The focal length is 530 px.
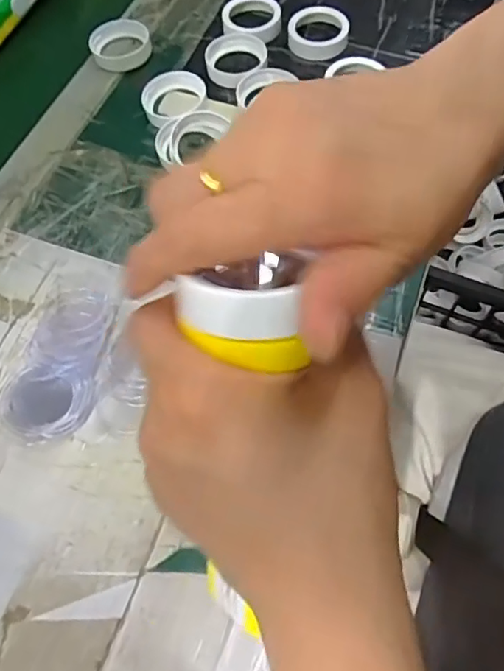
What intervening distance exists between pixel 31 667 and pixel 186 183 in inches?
10.42

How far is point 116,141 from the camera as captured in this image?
0.430 metres

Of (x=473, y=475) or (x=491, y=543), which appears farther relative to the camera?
(x=473, y=475)

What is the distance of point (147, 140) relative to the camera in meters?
0.430

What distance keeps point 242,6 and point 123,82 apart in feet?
0.432

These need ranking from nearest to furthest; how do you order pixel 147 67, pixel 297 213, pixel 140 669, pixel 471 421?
pixel 297 213, pixel 140 669, pixel 471 421, pixel 147 67

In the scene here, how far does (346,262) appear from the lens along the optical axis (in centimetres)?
15.5

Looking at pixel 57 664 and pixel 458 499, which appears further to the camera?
pixel 458 499

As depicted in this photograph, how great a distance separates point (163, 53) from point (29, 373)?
319 millimetres

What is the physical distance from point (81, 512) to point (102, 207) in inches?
8.57

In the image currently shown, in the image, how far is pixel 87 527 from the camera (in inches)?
12.31

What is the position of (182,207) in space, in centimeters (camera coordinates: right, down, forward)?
(-2.2, -4.1, 16.5)

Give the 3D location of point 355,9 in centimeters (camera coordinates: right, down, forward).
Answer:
(9.5, -30.0, 46.6)

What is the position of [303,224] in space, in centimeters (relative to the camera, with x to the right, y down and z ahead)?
(1.5, -3.3, 15.4)

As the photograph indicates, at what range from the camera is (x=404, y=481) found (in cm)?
46.5

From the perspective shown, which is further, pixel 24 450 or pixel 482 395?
pixel 482 395

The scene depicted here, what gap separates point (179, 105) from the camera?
0.454 meters

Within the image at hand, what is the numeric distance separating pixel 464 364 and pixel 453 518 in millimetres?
136

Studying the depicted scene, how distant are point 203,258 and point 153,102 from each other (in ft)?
1.073

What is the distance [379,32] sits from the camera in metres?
0.453

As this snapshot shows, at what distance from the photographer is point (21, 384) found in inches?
12.61

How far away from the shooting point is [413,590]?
36.7 cm

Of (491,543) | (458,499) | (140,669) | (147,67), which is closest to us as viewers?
(140,669)
